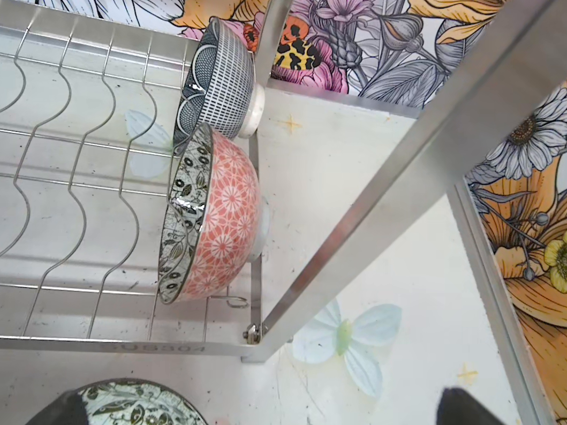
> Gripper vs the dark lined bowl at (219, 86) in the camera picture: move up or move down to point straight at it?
up
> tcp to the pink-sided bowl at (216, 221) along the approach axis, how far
11.3 centimetres
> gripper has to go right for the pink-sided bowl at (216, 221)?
no
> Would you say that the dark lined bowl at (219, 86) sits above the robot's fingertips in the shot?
yes
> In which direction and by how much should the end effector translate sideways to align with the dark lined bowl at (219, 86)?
3.0 centimetres to the left
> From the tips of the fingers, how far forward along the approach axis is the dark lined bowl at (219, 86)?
21.5 centimetres
